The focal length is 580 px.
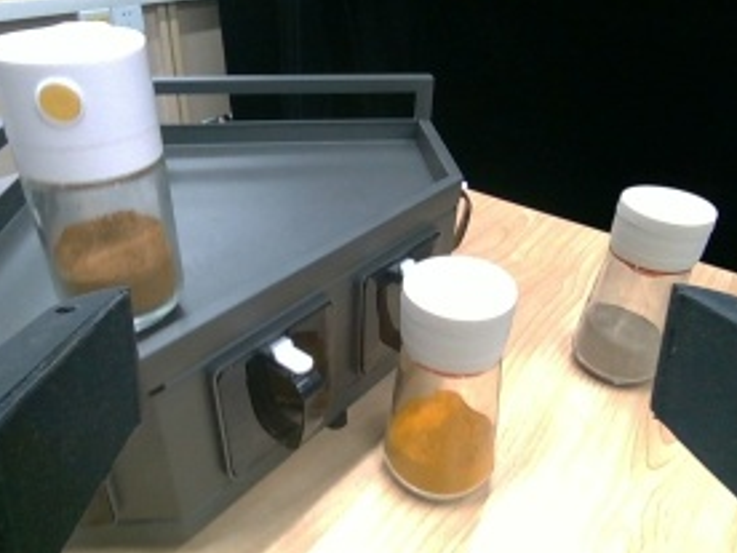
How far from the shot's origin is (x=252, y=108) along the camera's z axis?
5.430 feet

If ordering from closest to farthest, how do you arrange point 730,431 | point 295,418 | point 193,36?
point 730,431
point 295,418
point 193,36

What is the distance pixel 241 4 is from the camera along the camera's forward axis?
1.471 m

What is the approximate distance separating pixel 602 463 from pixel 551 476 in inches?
1.43

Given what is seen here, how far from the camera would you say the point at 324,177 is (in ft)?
1.387

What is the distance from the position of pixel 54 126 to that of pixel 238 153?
0.260m

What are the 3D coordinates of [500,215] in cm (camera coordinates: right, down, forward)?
(15.2, -7.1, 68.2)

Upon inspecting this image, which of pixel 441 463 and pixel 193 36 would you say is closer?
pixel 441 463

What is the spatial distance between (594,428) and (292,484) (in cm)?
20.4

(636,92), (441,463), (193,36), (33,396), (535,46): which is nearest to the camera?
(33,396)

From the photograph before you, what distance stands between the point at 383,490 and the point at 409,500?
0.017m

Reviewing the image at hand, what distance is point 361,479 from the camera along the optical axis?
34.8cm

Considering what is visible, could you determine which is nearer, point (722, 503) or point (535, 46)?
point (722, 503)

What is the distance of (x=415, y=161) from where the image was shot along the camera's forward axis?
0.455 meters

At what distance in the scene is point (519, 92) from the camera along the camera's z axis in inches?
47.72

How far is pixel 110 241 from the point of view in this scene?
0.751 feet

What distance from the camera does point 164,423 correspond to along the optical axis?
24.4cm

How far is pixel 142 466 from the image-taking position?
0.852 ft

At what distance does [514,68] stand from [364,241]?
1.023m

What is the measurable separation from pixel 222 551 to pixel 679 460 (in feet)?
0.928

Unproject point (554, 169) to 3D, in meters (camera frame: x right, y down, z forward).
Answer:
(0.378, -0.219, 1.209)

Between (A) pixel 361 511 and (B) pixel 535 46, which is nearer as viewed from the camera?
(A) pixel 361 511

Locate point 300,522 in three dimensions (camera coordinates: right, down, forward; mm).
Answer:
(-38, 137, 321)
